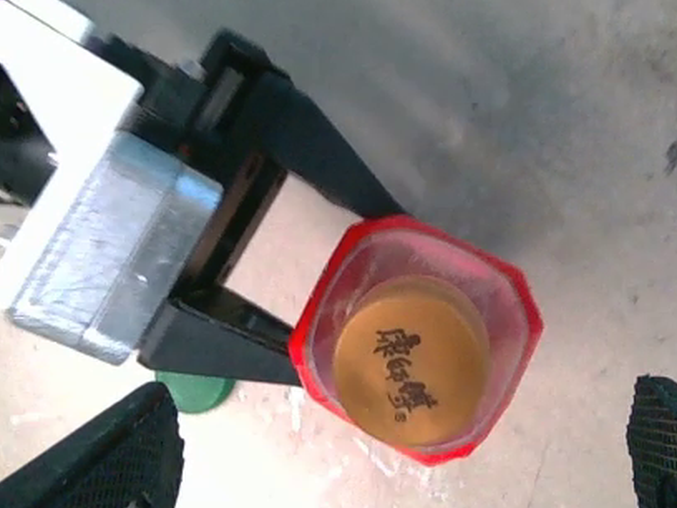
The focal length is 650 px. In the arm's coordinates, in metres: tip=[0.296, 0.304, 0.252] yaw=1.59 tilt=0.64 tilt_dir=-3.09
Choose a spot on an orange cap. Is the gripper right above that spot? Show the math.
Orange cap: at (412, 359)
Spot straight below the gripper: (410, 385)
Error right in the image ≈ 0.000 m
Error up in the image ≈ 0.005 m
Image right, in the arm's axes = (cos(yaw), sin(yaw)) = (cos(1.59), sin(1.59)) = (-0.019, 1.000)
Image up, in the arm's axes = (-sin(yaw), cos(yaw)) = (-1.000, -0.019)
Move = error right × image right + error up × image up = 0.000 × (-0.019, 1.000) + 0.005 × (-1.000, -0.019) = (-0.005, 0.000) m
New position = tip + move = (0.296, 0.304) + (-0.005, 0.000) = (0.291, 0.304) m
Distance to move = √((-0.005)² + 0.000²) = 0.005 m
Lined up (within 0.02 m)? 0.005 < 0.02, so yes
